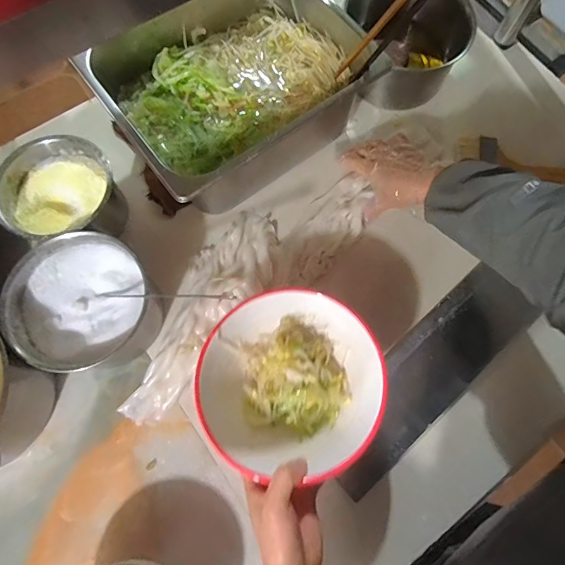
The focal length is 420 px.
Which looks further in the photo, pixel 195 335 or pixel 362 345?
pixel 195 335

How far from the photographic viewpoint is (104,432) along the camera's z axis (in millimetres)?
559

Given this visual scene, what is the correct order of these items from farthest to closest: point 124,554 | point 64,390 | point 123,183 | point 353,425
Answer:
point 123,183 → point 64,390 → point 124,554 → point 353,425

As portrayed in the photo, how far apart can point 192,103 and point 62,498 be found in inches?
20.93

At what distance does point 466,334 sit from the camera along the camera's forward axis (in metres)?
0.66

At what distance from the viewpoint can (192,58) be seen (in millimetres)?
589

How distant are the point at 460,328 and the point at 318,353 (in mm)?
295

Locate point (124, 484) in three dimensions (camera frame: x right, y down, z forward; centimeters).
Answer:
(-19.2, 24.7, 54.1)

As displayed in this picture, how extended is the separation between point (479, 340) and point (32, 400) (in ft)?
2.09

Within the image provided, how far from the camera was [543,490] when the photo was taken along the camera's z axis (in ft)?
0.95

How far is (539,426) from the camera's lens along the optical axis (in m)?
0.54

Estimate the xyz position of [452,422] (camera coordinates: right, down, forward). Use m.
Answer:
(0.220, 0.180, 0.538)

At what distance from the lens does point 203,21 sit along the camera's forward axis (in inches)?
24.10

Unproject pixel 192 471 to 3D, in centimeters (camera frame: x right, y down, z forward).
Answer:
(-11.0, 23.4, 54.1)

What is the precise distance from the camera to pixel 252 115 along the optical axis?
58.0 cm

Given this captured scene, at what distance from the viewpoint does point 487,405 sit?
0.54m

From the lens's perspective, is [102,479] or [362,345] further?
[102,479]

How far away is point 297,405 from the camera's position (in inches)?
18.69

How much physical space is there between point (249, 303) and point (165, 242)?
0.697 ft

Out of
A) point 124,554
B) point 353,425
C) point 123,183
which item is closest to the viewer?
point 353,425

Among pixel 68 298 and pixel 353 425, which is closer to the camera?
pixel 353 425

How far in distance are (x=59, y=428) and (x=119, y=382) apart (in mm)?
90

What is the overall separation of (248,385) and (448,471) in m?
0.28
